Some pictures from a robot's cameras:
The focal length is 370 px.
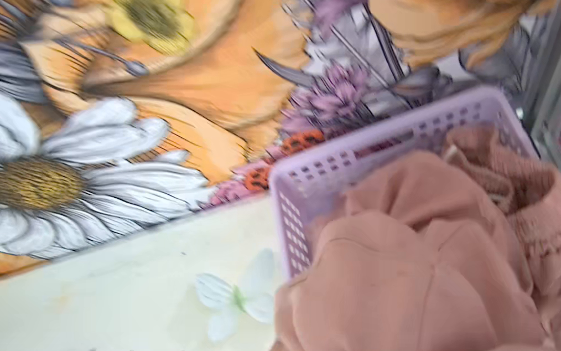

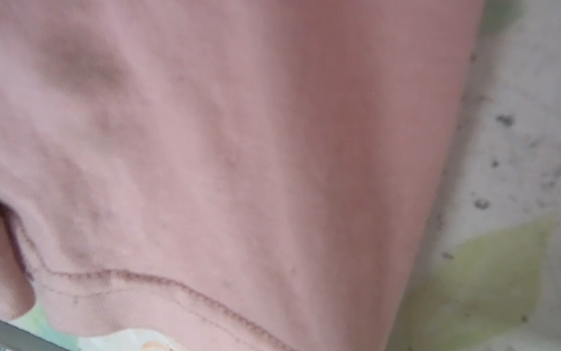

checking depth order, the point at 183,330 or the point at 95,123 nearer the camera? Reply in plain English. Closer: the point at 95,123
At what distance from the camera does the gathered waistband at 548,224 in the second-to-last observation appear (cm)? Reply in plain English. Looks like 25.5 centimetres.
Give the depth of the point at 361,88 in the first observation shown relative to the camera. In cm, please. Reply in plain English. It's 38.3 centimetres away.
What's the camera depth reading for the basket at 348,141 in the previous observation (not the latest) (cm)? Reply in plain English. 39.1 centimetres.
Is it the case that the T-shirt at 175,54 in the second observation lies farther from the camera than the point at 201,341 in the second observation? no
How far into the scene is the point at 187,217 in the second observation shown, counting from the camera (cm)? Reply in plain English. Maybe 9.1 centimetres.
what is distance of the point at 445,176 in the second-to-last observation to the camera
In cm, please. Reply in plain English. Roughly 30.4 centimetres.
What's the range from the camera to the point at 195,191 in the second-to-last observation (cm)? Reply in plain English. It's about 50.8 centimetres away.
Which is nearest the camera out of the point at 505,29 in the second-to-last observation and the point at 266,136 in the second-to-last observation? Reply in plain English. Closer: the point at 505,29 in the second-to-last observation
